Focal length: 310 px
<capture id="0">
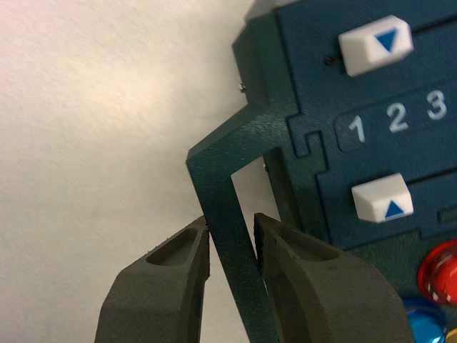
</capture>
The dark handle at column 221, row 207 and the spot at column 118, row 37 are 12.7 cm apart.
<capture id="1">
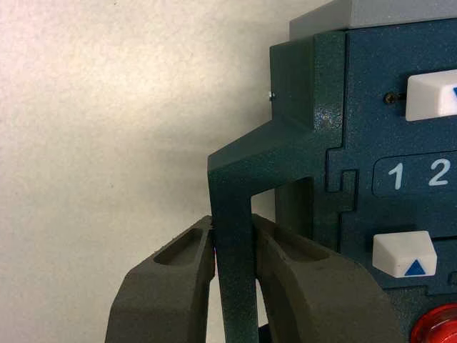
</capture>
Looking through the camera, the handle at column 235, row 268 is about 11.6 cm away.
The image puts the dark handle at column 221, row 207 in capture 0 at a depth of 12.5 cm.
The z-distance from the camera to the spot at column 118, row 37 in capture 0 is 18.2 cm.
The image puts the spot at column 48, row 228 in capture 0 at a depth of 21.3 cm.
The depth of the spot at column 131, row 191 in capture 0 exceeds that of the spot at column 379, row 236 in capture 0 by 7.8 cm.
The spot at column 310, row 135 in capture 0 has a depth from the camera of 12.0 cm.
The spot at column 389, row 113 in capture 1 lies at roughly 11.3 cm from the camera.
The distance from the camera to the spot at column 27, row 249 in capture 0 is 21.7 cm.
